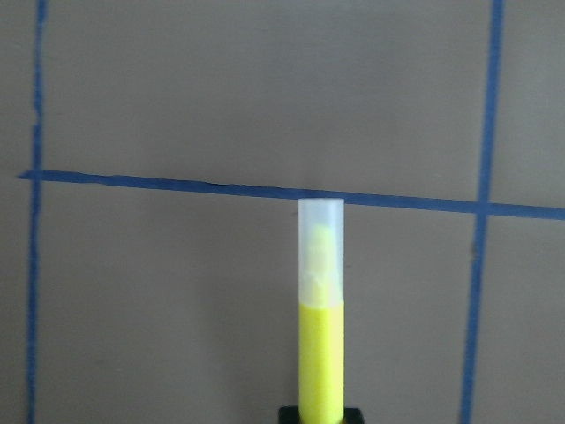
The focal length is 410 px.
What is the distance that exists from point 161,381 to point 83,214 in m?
0.169

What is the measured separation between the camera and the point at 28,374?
0.385 m

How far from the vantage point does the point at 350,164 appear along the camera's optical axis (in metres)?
0.353

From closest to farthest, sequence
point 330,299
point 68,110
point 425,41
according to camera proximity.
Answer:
point 330,299 → point 425,41 → point 68,110

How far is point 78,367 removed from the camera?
0.381 m

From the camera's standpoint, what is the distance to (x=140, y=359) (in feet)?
1.231

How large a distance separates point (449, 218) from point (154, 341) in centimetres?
28.4

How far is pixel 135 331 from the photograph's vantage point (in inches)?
14.75

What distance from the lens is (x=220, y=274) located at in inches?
14.41

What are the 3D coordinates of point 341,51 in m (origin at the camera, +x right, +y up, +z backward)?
(0.049, 0.136, -0.350)

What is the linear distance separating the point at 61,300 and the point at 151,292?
0.087 metres

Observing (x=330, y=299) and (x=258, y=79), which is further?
(x=258, y=79)

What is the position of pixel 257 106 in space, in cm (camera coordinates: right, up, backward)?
(-2.3, 9.1, -35.8)

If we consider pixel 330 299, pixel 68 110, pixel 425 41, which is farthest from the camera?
pixel 68 110

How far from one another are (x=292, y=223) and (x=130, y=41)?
0.716ft

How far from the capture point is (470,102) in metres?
0.342

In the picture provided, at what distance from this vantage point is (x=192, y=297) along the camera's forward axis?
0.369 metres

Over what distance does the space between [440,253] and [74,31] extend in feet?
1.249

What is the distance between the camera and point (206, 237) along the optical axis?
366 mm

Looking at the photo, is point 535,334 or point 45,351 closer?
point 535,334

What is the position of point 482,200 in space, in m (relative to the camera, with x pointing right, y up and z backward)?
(0.168, 0.009, -0.344)

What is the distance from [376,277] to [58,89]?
0.333 metres

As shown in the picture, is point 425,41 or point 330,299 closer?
point 330,299
